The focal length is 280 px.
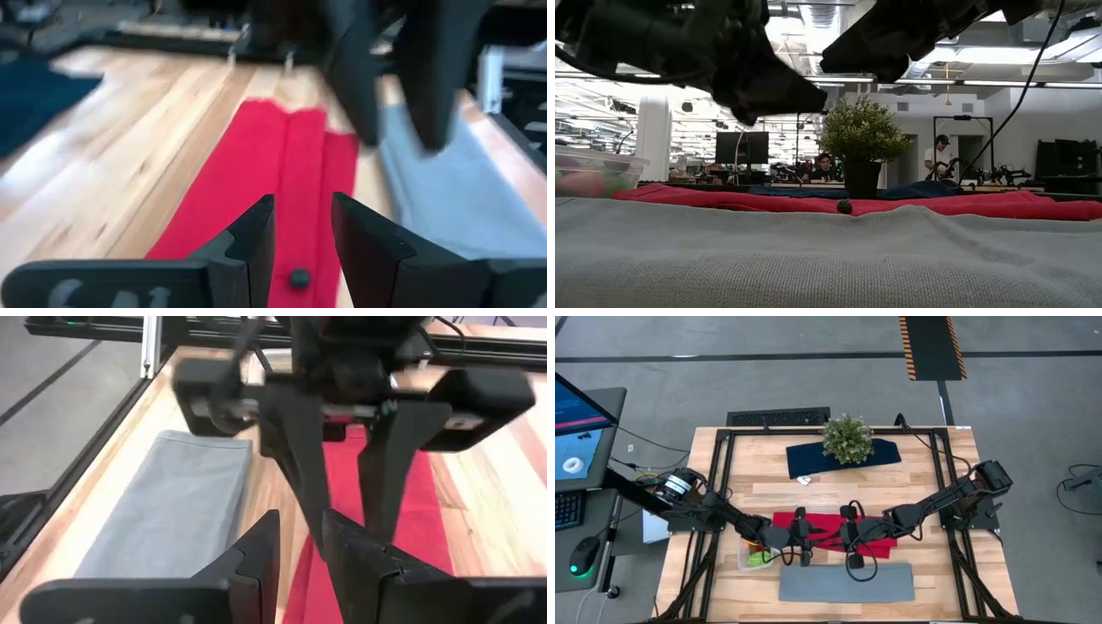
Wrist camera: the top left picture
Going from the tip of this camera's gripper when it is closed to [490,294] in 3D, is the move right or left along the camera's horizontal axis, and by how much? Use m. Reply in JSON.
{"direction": "right", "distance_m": 0.018}

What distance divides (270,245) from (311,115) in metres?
0.293

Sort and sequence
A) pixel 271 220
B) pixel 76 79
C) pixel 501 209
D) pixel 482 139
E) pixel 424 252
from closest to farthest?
pixel 424 252, pixel 271 220, pixel 501 209, pixel 482 139, pixel 76 79

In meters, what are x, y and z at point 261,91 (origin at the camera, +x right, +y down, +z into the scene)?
(-0.024, -0.102, 0.437)

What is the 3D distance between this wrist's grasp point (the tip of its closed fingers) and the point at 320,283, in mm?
107

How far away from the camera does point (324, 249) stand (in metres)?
0.213

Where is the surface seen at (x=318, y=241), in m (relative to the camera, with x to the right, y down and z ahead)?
(0.033, 0.067, 0.220)

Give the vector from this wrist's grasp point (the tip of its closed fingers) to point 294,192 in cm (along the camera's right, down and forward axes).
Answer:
(0.7, 1.4, 15.0)

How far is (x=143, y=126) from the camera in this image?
1.128 feet

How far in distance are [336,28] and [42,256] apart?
25.1 centimetres

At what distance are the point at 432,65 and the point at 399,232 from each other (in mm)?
64

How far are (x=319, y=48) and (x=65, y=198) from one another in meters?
0.259

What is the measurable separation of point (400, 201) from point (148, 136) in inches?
11.14

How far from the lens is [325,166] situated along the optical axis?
0.960ft

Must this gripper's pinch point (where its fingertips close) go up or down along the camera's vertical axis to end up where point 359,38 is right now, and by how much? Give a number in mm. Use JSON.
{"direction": "up", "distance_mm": 60}

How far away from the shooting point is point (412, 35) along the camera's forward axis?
0.116 metres

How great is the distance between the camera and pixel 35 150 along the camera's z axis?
29.6cm

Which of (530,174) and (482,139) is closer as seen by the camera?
(530,174)

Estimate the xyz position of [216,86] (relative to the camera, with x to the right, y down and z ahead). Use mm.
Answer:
(-96, -114, 446)

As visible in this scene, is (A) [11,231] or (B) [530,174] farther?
(B) [530,174]

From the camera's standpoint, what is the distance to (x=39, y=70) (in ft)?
1.306

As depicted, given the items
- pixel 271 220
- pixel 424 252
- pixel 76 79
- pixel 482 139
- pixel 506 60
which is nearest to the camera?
pixel 424 252

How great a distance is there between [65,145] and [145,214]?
153 millimetres

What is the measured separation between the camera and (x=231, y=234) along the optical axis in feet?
0.234

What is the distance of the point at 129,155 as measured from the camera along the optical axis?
0.299 metres

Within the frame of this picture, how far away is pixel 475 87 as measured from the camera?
461 millimetres

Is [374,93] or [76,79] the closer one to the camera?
[374,93]
